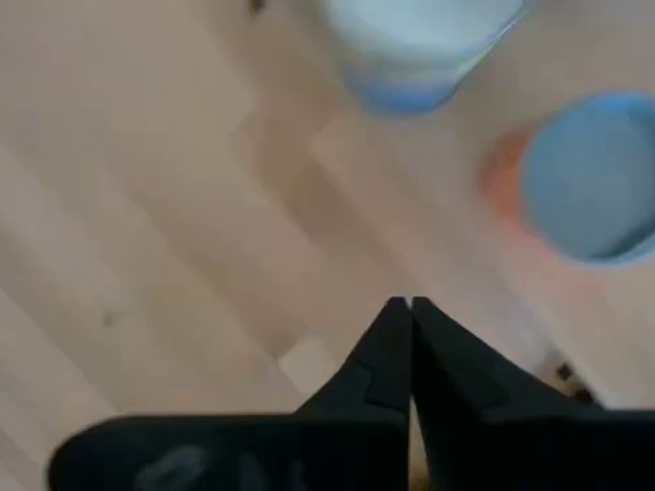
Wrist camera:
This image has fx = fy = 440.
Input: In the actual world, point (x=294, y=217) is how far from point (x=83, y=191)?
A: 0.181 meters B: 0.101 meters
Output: A
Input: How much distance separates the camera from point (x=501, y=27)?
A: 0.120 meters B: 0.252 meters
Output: A
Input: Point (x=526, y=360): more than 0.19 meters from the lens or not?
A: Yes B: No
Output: A
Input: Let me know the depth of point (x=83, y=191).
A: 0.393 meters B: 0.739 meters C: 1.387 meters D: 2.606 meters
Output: A
